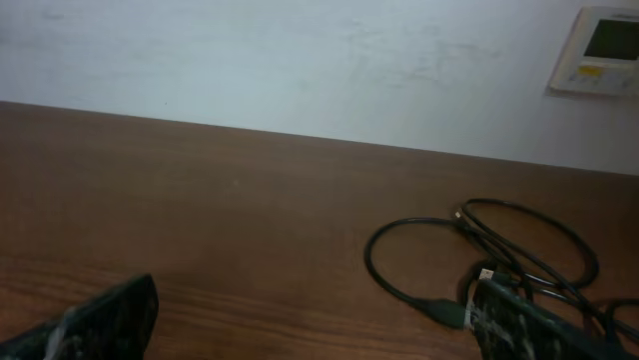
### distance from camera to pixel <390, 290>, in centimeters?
31.4

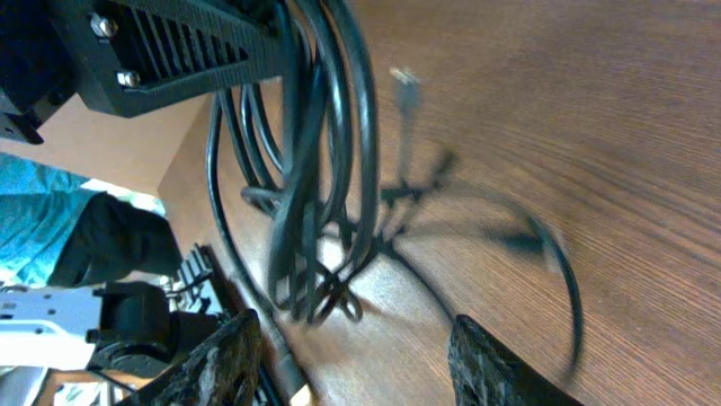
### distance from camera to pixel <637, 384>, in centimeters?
21.6

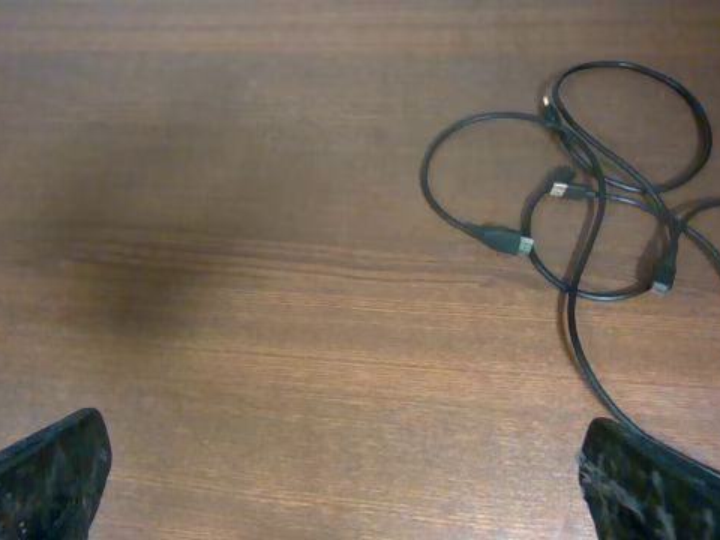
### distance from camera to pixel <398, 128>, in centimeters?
49.0

